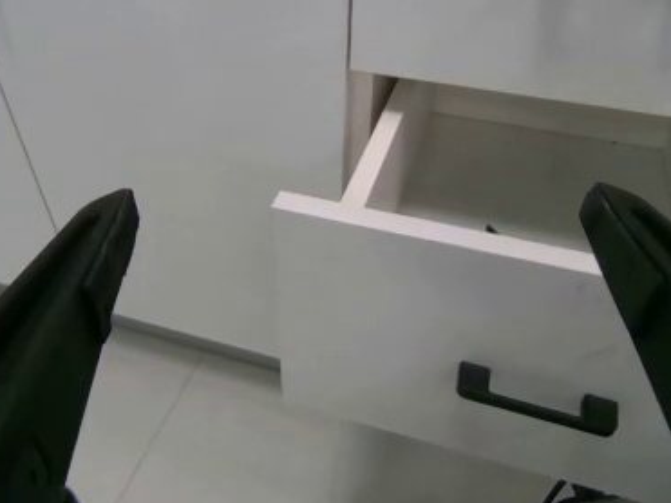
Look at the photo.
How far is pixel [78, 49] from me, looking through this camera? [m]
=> 0.560
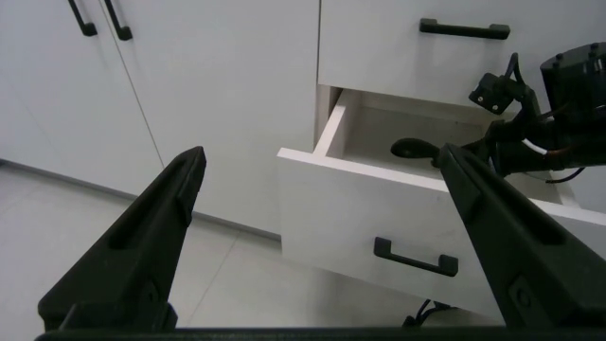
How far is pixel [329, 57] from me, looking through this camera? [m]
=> 0.471
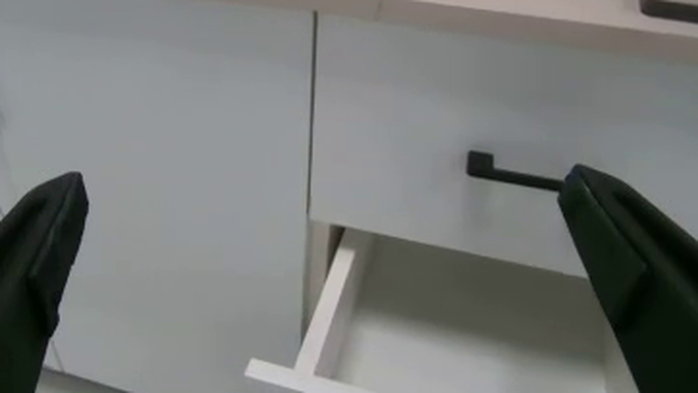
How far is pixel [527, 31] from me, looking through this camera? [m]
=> 0.457
